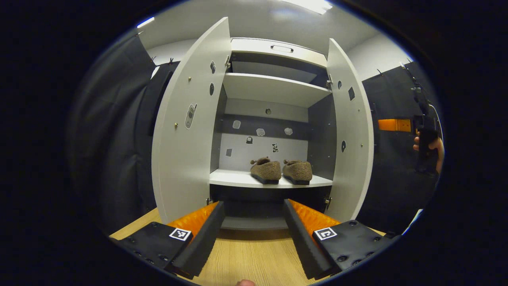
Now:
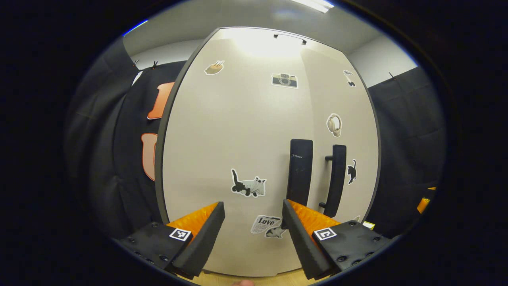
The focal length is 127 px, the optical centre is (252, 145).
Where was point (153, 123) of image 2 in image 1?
hidden
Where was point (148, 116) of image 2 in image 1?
hidden
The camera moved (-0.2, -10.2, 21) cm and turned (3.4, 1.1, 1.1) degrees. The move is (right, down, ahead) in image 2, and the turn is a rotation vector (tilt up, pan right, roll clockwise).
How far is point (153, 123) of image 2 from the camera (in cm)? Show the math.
Match in image 1: hidden, so can't triangulate
Estimated depth ≈ 58.6 cm
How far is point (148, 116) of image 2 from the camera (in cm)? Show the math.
Match in image 1: hidden, so can't triangulate
Estimated depth ≈ 58.4 cm
